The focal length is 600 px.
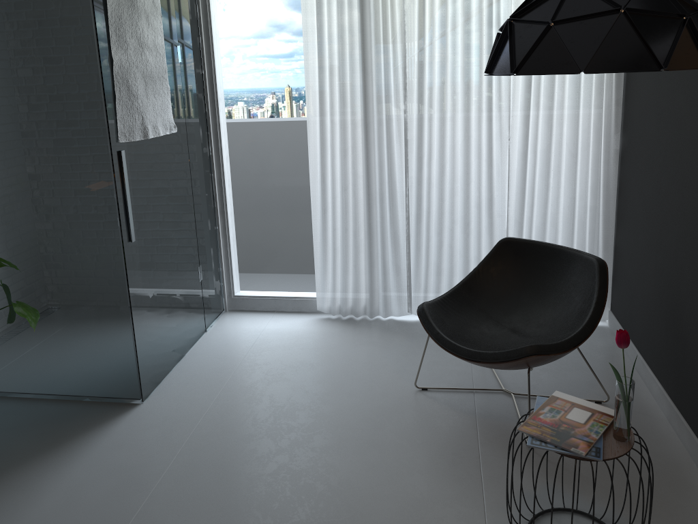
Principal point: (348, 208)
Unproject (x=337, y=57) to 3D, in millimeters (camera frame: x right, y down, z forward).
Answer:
(-68, -912, 3651)

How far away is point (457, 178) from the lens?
370 cm

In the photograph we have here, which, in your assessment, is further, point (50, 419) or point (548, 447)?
point (50, 419)

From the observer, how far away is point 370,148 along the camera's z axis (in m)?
3.70

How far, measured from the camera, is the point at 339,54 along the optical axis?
358cm

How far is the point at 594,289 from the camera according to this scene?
109 inches

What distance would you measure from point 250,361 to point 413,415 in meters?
1.05

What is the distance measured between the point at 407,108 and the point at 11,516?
275 cm

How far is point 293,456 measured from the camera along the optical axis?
2.57m

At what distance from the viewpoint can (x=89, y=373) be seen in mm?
3046

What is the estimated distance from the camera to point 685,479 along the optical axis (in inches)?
92.2

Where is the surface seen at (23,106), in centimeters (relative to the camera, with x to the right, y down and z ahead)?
(-150, -47, 277)

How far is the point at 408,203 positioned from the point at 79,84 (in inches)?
77.4

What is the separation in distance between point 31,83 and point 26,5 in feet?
1.11

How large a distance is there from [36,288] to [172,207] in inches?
31.1

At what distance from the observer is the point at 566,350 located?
2540 mm

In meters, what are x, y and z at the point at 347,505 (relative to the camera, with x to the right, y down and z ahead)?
(-0.01, 1.12, 2.27)

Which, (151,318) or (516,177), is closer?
(151,318)

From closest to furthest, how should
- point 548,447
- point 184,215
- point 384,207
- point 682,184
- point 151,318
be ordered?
point 548,447 → point 682,184 → point 151,318 → point 184,215 → point 384,207

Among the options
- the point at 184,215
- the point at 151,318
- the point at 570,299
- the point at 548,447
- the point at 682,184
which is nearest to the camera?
the point at 548,447

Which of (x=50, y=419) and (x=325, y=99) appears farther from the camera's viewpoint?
(x=325, y=99)

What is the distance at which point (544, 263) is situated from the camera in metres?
3.12

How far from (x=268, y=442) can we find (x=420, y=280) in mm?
1550
